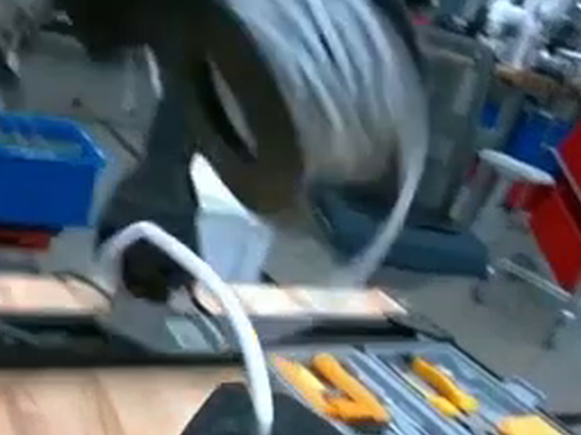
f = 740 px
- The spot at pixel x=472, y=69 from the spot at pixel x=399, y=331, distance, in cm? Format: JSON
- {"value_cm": 203.0}
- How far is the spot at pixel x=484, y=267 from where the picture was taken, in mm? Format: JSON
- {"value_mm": 2293}
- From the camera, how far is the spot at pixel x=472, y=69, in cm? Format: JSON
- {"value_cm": 270.8}
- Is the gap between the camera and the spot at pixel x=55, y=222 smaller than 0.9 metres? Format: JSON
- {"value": false}
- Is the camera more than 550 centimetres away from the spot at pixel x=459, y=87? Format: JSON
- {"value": false}
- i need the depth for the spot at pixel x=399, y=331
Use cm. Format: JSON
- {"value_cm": 84.0}
